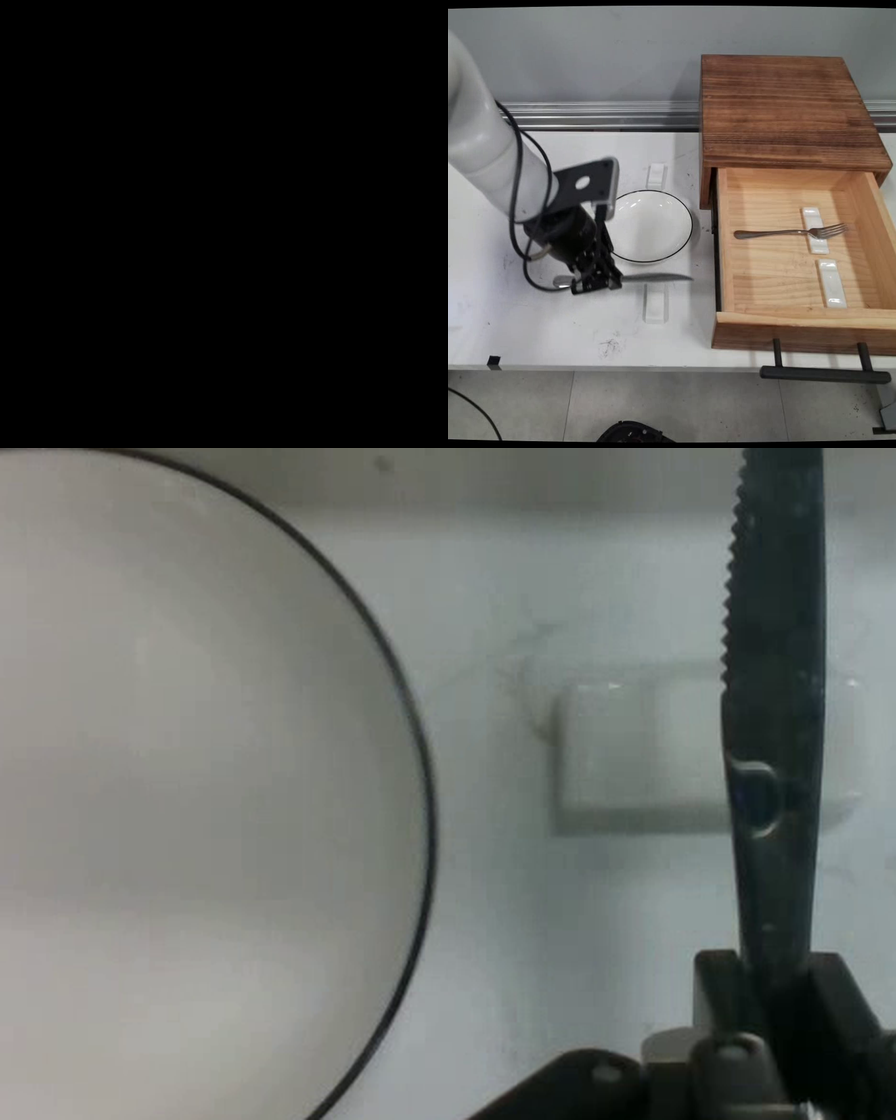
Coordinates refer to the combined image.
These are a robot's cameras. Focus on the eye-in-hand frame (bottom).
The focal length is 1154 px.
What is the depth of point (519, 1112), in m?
0.124
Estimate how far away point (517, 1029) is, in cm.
27.1
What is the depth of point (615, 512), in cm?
28.3
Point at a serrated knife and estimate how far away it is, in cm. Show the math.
Location: (779, 714)
Edge pixels: (724, 666), (826, 666)
Span in pixels = 826 − 724 = 102 px
True span ≈ 1.4 cm
Distance = focal length × true span ÷ span in pixels = 1154 × 1.4 ÷ 102 = 15.8 cm
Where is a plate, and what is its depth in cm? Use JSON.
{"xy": [160, 847], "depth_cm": 27.4}
